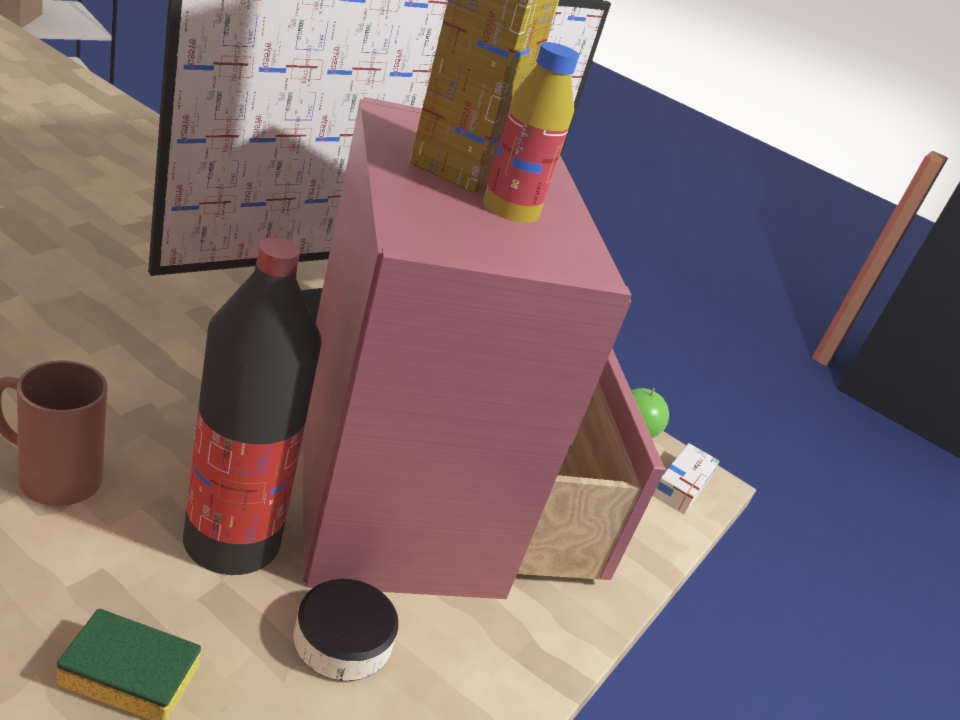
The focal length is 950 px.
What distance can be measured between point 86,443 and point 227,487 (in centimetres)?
14.7

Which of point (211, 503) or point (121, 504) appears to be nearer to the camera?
point (211, 503)

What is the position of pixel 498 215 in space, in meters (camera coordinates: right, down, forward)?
(0.015, -0.116, 0.765)

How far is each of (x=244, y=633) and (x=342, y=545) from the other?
108mm

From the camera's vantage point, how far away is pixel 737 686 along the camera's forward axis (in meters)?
1.952

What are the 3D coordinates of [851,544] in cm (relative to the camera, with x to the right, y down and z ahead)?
(95.1, 47.2, 243.5)

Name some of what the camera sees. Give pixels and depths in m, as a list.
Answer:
- bottle [533, 136]: 0.725 m
- can [345, 629]: 0.784 m

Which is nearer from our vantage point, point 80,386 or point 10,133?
point 80,386

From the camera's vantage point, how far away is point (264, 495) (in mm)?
796

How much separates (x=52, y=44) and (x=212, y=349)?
11.508 ft

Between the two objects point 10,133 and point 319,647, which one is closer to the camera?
point 319,647

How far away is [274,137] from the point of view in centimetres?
96.6

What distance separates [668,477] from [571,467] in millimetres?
128

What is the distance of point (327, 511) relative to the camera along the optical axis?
0.800 m

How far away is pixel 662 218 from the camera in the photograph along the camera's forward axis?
3.854 m

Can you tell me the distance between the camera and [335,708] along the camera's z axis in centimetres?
76.2

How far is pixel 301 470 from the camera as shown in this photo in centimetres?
97.2

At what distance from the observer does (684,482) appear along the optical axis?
1076mm
